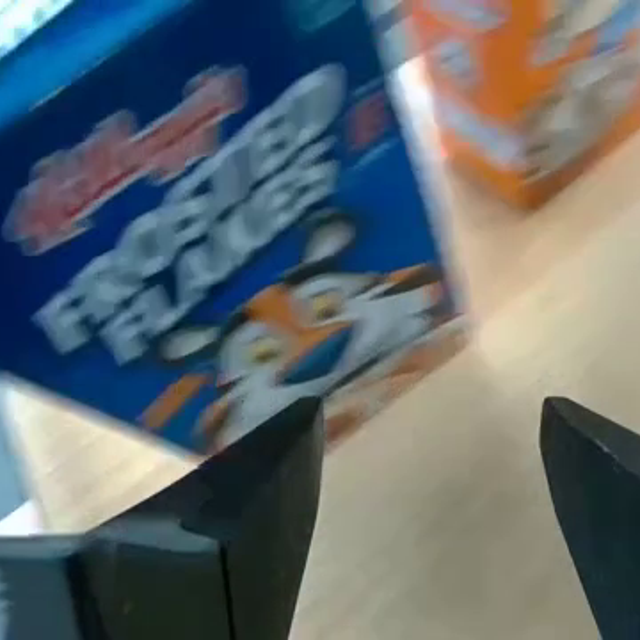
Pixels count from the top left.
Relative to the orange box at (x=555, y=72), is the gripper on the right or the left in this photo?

left

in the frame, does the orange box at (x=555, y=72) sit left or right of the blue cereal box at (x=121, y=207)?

right

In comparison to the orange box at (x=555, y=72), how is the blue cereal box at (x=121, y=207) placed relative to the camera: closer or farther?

closer

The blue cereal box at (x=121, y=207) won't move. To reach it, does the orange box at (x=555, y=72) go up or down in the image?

down

